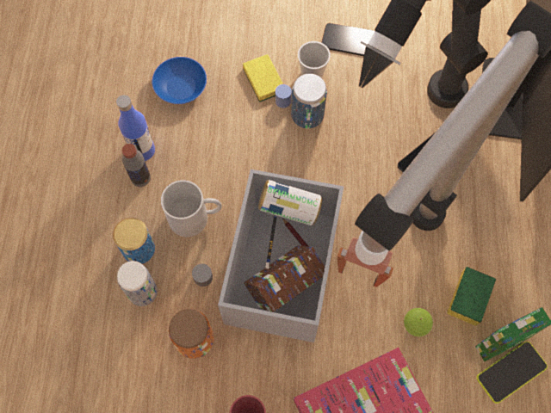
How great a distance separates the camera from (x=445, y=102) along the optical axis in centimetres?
173.1

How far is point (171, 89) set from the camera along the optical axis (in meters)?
1.775

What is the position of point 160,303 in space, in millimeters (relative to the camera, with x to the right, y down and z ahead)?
(-253, 214, 1576)

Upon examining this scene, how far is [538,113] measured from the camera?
60.44 inches

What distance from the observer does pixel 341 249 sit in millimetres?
1232

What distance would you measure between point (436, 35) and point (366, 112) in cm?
29.5

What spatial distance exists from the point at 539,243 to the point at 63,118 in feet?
3.826

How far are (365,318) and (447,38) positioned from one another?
648mm

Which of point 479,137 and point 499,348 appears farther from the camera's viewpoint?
point 499,348

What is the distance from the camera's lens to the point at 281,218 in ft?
5.405

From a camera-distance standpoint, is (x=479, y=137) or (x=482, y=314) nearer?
(x=479, y=137)

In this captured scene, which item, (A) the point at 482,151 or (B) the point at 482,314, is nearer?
(B) the point at 482,314

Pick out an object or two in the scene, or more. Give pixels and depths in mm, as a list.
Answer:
- cup [313,58]: 1780 mm
- can [290,202]: 1460 mm

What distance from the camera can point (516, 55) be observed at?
1.055m

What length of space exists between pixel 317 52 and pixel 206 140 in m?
0.349

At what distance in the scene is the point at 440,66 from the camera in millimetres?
1802

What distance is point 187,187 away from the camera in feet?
5.208

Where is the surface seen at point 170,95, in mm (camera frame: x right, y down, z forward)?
(-259, -274, 1767)
